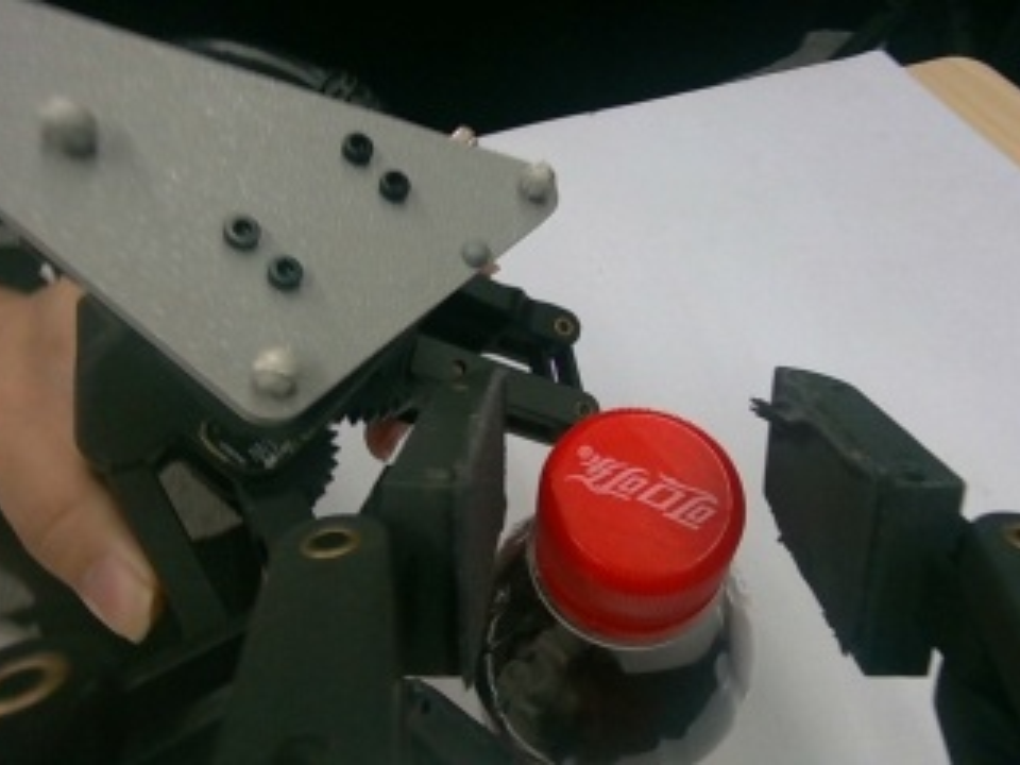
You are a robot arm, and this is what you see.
**Question:** narrower than 16 millimetres, the red cap? (yes/no)
**Answer:** no

**Question:** How far from the camera would you say the red cap is? Answer in millimetres.
**Answer:** 104

